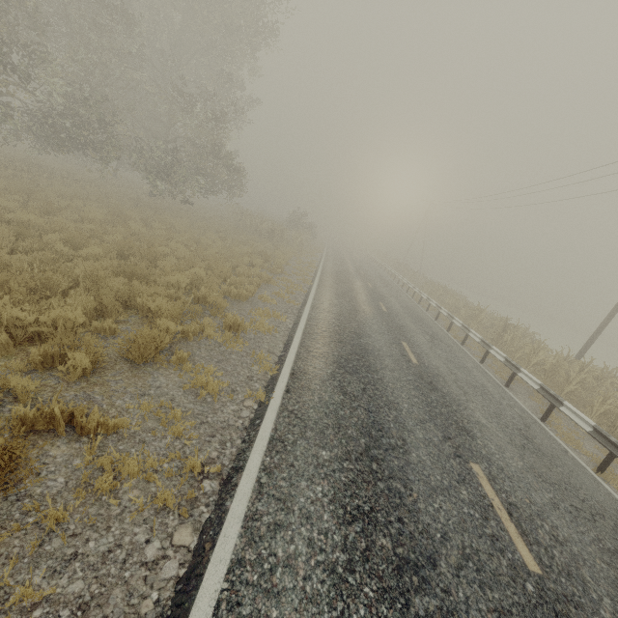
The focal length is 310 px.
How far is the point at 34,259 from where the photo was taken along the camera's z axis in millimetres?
7219

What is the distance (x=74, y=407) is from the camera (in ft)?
13.1

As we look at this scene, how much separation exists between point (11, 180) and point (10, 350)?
45.1 feet

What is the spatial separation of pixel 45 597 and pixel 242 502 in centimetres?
165

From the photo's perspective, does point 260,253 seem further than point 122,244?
Yes

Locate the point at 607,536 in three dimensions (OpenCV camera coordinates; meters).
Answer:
(4.73, 3.60, 4.89)

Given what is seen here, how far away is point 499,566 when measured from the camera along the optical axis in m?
3.62

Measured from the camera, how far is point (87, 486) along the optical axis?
3.15 meters

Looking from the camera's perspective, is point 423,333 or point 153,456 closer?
point 153,456

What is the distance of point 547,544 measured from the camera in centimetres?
422

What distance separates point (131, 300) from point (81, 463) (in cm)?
465

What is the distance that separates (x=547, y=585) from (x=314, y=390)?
3962 millimetres

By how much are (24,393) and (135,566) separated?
256cm

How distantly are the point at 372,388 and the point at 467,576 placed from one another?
12.0 ft

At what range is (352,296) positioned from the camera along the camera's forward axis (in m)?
15.6

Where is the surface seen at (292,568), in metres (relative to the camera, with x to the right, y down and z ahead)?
(-0.16, 2.44, 2.90)

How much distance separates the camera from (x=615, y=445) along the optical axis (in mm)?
6898

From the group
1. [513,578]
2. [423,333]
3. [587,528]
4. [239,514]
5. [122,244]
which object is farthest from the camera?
[423,333]

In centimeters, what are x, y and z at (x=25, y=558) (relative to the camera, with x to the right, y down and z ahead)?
(-228, 201, 248)

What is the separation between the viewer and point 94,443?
11.3ft

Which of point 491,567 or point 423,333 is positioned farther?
point 423,333

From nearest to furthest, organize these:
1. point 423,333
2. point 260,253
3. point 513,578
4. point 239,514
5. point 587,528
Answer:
1. point 239,514
2. point 513,578
3. point 587,528
4. point 423,333
5. point 260,253

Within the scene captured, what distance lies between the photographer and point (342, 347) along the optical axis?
340 inches
